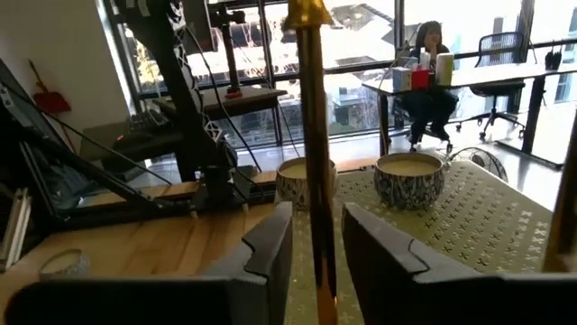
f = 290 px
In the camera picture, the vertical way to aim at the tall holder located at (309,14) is up.
